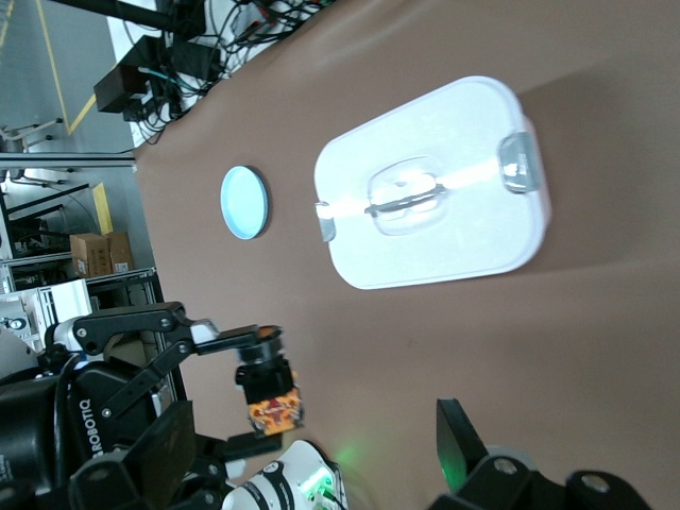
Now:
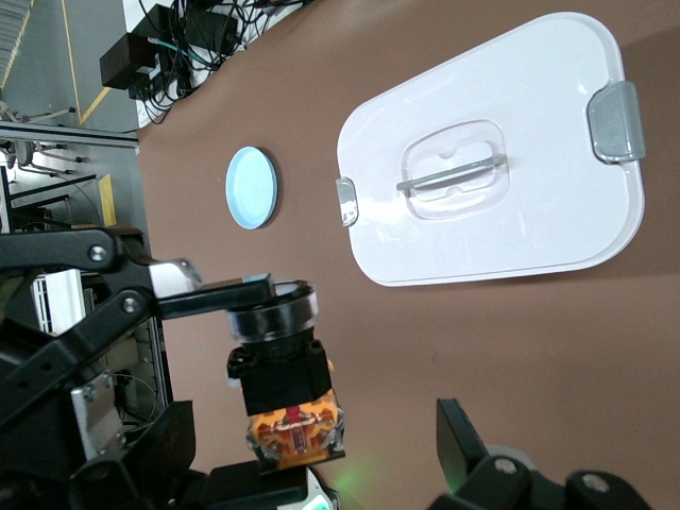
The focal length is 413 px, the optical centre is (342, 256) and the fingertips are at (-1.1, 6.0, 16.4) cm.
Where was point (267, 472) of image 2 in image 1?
[260, 436]
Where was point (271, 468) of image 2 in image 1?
[261, 434]
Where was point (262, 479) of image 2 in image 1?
[257, 440]
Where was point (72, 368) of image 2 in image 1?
[154, 383]
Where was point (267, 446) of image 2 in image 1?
[259, 422]
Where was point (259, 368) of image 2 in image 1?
[253, 378]
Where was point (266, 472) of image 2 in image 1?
[259, 436]
